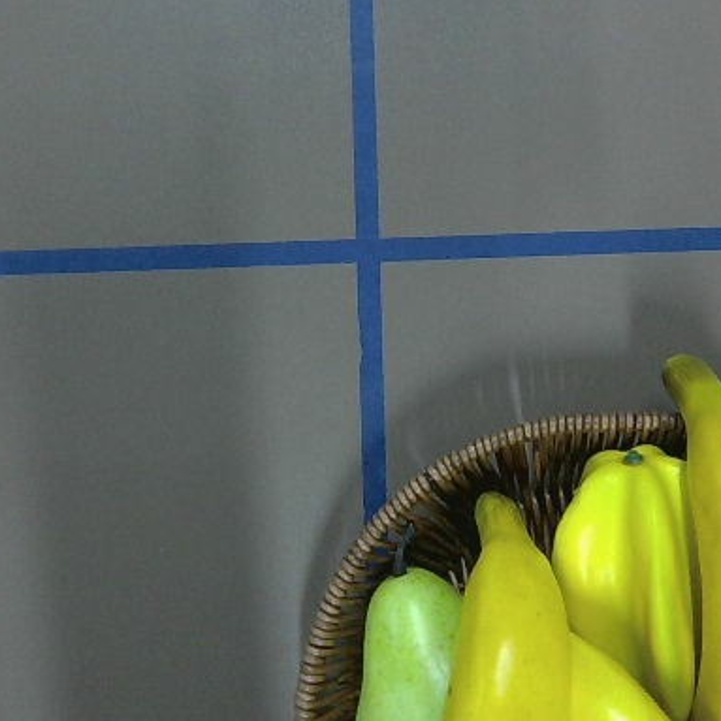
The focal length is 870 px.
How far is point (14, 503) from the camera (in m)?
0.361
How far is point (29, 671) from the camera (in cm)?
35.9
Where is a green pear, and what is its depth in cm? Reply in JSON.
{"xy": [411, 627], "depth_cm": 30.7}
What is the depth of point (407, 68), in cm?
37.3
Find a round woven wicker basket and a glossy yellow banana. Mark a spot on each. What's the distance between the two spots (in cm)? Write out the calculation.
Round woven wicker basket: pixel (533, 462), depth ≈ 34.3 cm
Glossy yellow banana: pixel (511, 644), depth ≈ 26.9 cm
Offset across the image ≈ 4.4 cm
Depth offset = 34.3 - 26.9 = 7.4 cm
Distance = √(offset across the image² + depth offset²) = √(4.4² + 7.4²) = 8.6 cm
